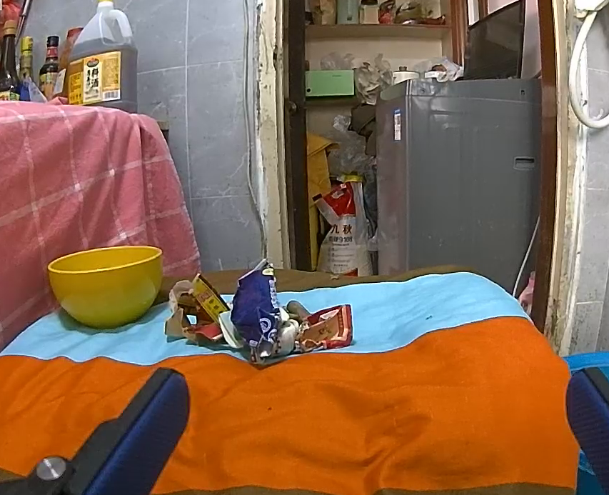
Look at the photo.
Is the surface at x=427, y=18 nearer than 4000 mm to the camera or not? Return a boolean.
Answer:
True
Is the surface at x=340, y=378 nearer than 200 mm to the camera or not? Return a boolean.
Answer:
False
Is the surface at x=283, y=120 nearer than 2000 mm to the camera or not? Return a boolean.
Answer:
True
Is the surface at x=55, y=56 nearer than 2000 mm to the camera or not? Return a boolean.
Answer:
True
